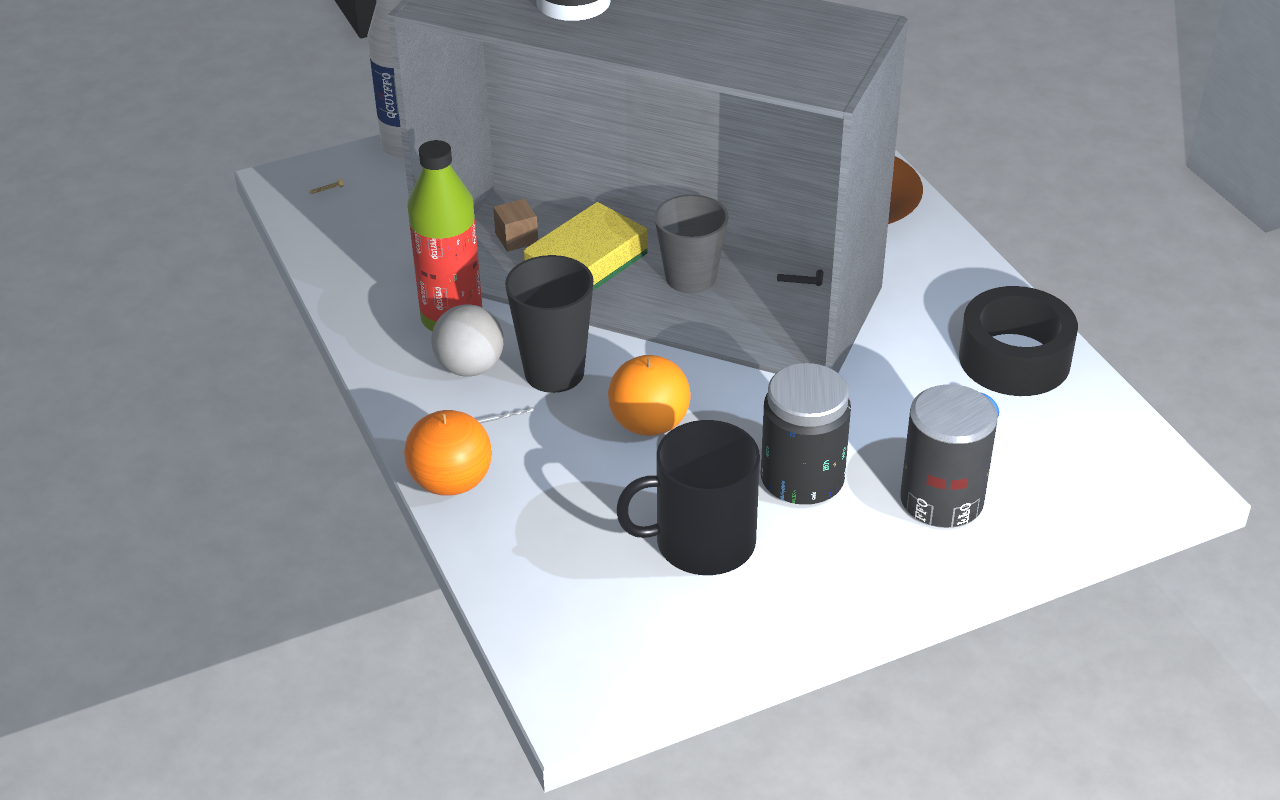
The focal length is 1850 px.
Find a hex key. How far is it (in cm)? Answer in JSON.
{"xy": [802, 279], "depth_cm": 186.9}
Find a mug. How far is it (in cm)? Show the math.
Position in the image: (699, 514)
Edges: (663, 556), (749, 435)
Apparent span = sqrt((749 - 663)^2 + (556 - 435)^2) = 148 px
Real span: about 12.8 cm
Depth = focal length * real span / apparent span = 1850 * 12.8 / 148 = 160.0 cm
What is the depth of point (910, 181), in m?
1.987
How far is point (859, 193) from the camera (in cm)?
166.4
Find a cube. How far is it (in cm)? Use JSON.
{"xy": [515, 224], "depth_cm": 189.9}
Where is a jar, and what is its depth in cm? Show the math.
Position in the image: (805, 434)
Edges: (799, 503), (811, 363)
Apparent span = sqrt((811 - 799)^2 + (503 - 363)^2) = 141 px
Real span: about 12.4 cm
Depth = focal length * real span / apparent span = 1850 * 12.4 / 141 = 162.7 cm
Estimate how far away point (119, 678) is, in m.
2.649
